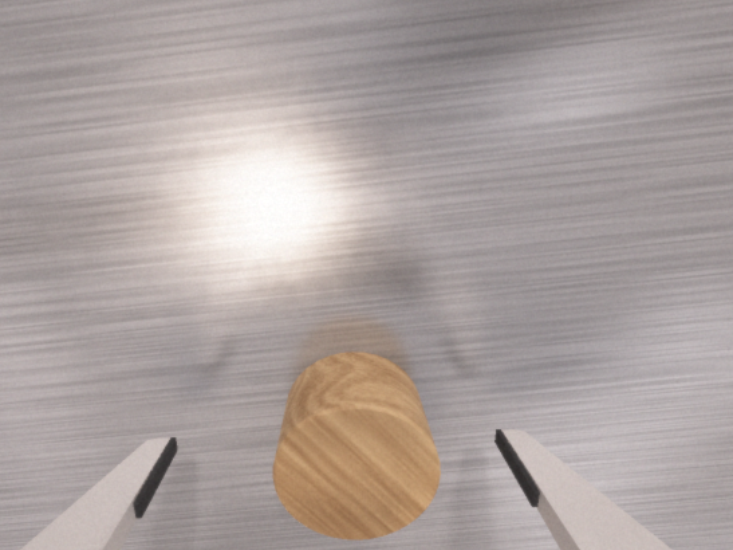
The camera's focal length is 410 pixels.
In the actual world, pixel [338, 118] is how far from the cylinder @ [355, 448]? (Unit: m) Answer in a sentence.
Measured point to point, pixel [338, 118] and the cylinder @ [355, 448] are 0.090 m apart.
How far back from the lens is the cylinder @ [355, 448]? (Unit: m) Answer in a sentence.
The cylinder @ [355, 448] sits 0.111 m from the camera.
Camera-to-pixel [338, 118] range? (Unit: m) Answer in a sentence.
From the viewpoint of this photo, pixel [338, 118] is 0.116 m away.
Distance to pixel [520, 344] exceeds distance to pixel [306, 106] by how much? (Unit: m) Answer in a sentence.
Measured from the camera, pixel [520, 344] sits behind pixel [306, 106] by 0.025 m.
Is pixel [63, 234] less than 0.22 m out from the lens? Reply YES or NO.
YES.
Looking at this photo, what's the depth of pixel [221, 235]? (Unit: m) Answer in a sentence.
The distance from the camera to pixel [221, 235] is 0.123 m.
